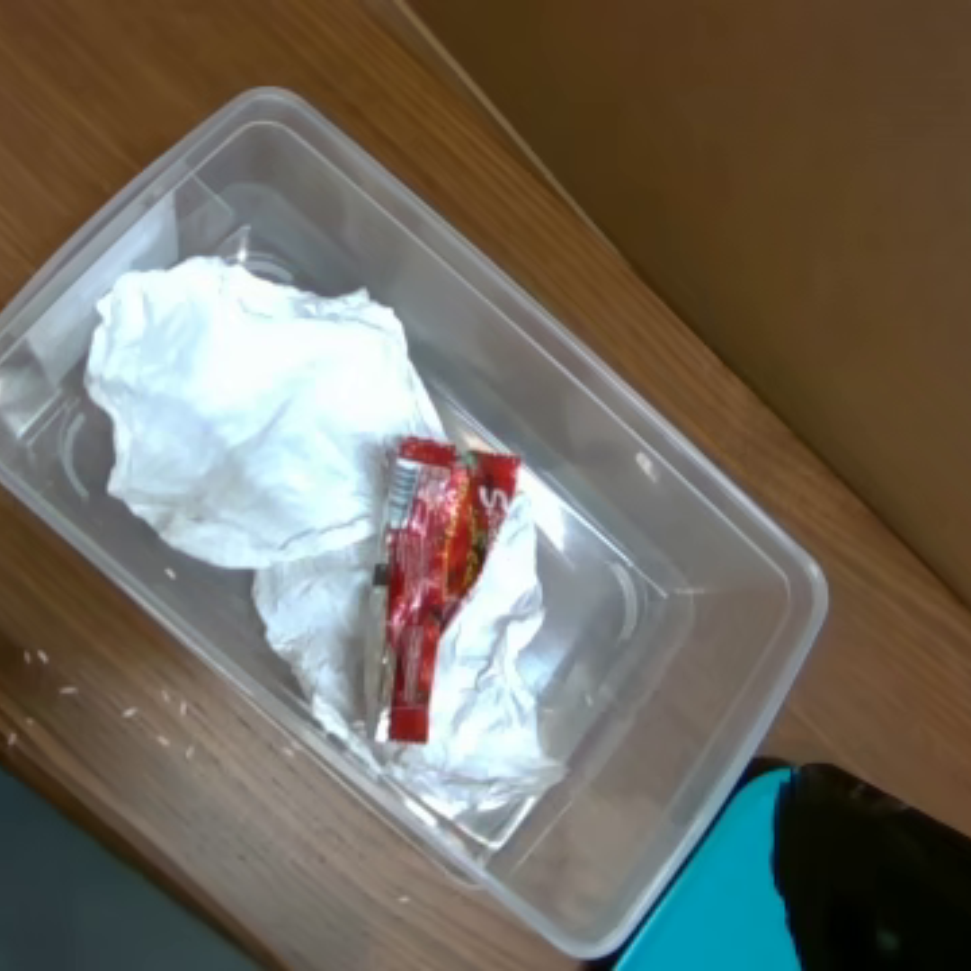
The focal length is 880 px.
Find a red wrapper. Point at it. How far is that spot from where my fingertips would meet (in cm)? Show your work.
Where the fingertips would meet: pixel (353, 798), depth ≈ 9.5 cm
Red wrapper: pixel (424, 583), depth ≈ 38.9 cm
Forward = object depth - fingertip depth = 38.9 - 9.5 = 29.4 cm
Right of the fingertips ≈ 2.9 cm
Down from the fingertips ≈ 0.9 cm
Straight-line distance = sqrt(forward^2 + right^2 + down^2) = sqrt(29.4^2 + 2.9^2 + 0.9^2) = 29.6 cm
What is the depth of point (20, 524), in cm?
39.5
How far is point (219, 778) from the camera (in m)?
0.397
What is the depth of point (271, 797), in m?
0.401
